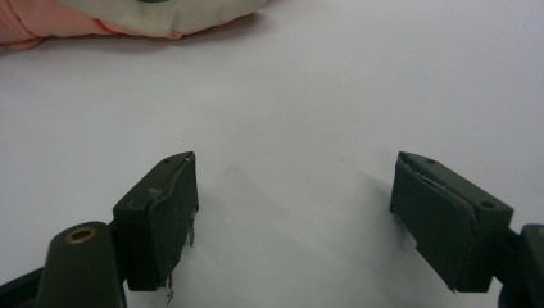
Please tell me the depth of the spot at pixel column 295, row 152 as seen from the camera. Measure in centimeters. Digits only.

11.9

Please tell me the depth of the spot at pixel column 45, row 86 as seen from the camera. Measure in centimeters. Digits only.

13.7

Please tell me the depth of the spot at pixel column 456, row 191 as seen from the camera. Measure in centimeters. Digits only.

6.5

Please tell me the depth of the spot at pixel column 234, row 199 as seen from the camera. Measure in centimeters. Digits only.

10.9

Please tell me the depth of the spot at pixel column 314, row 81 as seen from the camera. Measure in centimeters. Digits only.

13.8

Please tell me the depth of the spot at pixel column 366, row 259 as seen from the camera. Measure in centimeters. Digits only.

9.9

